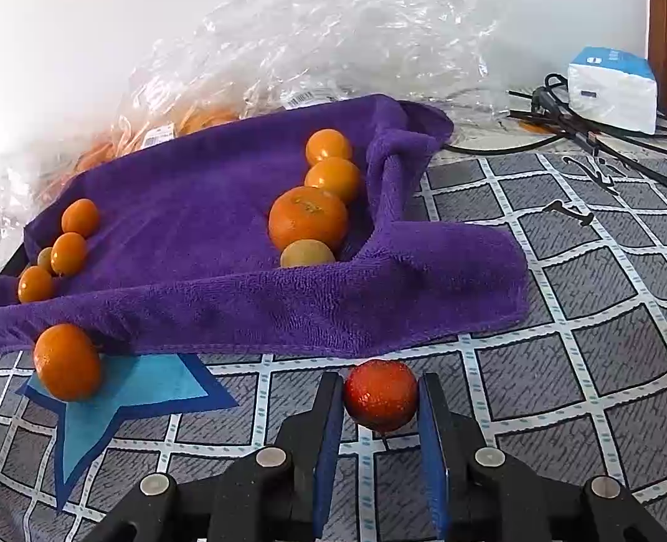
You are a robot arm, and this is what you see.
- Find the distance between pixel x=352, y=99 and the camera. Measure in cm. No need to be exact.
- ~29 cm.
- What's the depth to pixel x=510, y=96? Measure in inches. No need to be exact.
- ~13 in.
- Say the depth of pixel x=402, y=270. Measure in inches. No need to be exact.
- ~6 in.
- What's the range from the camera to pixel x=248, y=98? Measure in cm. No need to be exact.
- ~38 cm.
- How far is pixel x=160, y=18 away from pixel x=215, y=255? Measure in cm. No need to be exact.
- ~38 cm.
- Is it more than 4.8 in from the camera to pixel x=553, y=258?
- Yes.
